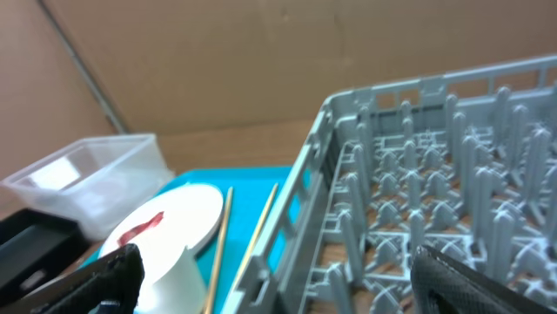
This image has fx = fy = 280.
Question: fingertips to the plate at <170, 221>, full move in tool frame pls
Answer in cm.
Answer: left by 16.3, then down by 19.8, then forward by 27.5

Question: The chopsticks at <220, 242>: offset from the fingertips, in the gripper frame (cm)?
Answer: left by 7.4, then down by 18.6, then forward by 21.8

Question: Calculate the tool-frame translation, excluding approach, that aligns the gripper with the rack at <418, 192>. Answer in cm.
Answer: right by 12.5, then down by 6.2

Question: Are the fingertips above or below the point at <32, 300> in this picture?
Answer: above

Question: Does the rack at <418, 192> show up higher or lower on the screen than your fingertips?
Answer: higher

